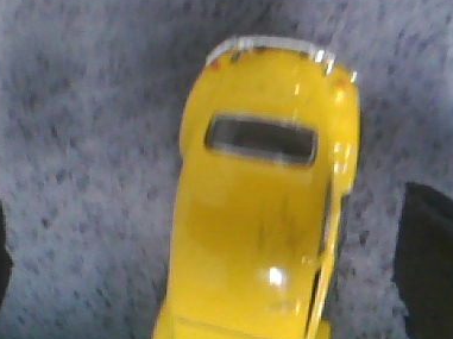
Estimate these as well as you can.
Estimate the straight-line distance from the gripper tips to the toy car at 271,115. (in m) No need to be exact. 0.03
